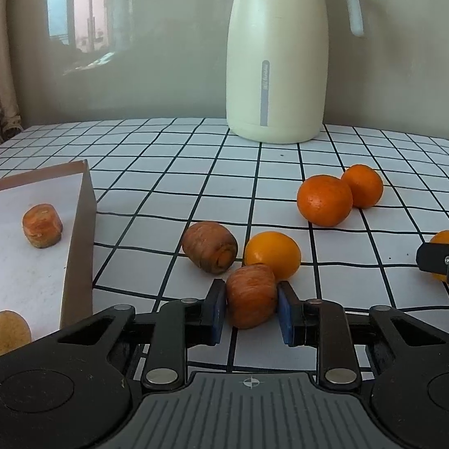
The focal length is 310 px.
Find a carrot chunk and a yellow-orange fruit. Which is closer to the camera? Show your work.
Carrot chunk: pixel (251, 295), depth ≈ 13.4 cm
Yellow-orange fruit: pixel (272, 254), depth ≈ 16.8 cm
Comparison: 13.4 < 16.8
Closer to the camera: carrot chunk
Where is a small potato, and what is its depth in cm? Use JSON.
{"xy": [9, 333], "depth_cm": 10.9}
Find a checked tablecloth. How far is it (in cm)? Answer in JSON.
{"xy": [436, 186], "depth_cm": 29.8}
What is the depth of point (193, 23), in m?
0.41
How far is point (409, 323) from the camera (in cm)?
8.0
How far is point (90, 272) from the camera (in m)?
0.17
